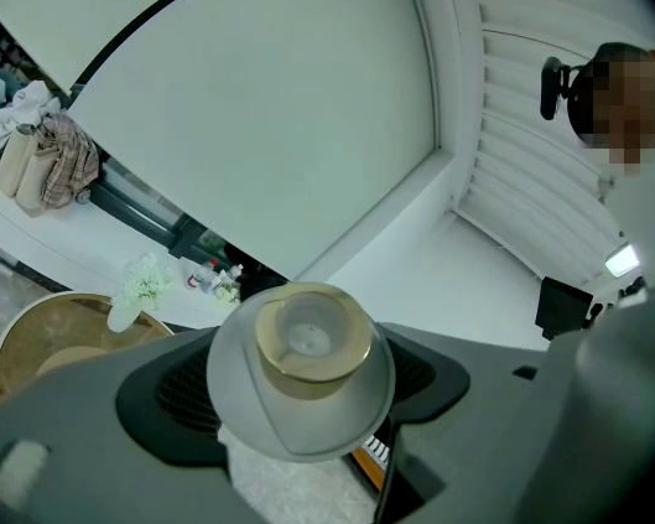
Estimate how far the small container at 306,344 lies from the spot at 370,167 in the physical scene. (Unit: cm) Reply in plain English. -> Straight-line distance, the spot at 370,167 to the small container at 306,344: 142.5 cm.
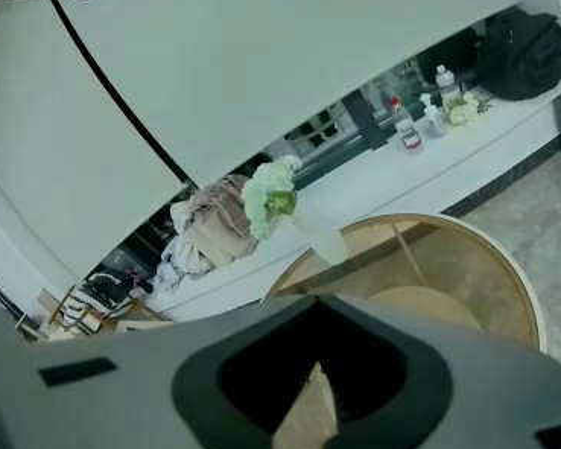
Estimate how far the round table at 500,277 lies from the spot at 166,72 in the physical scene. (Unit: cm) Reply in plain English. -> Straight-line distance, the spot at 166,72 to the round table at 500,277: 121.9 cm.
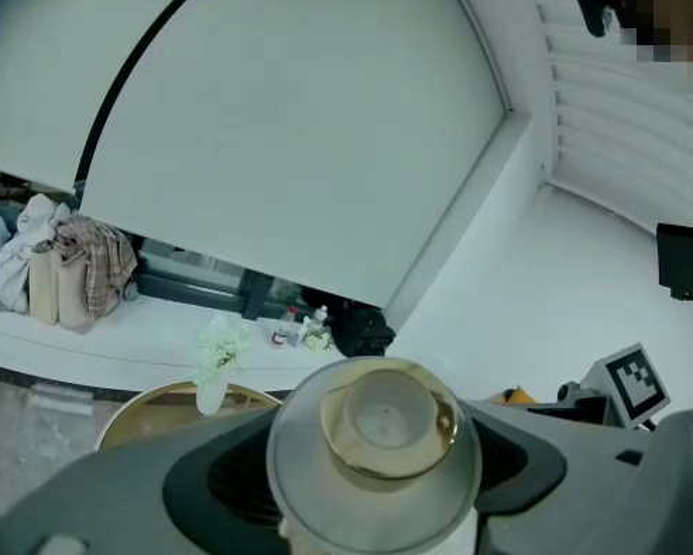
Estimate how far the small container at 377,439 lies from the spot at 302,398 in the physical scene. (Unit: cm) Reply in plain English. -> Straight-line distance, the spot at 302,398 to the small container at 377,439: 3.9 cm.
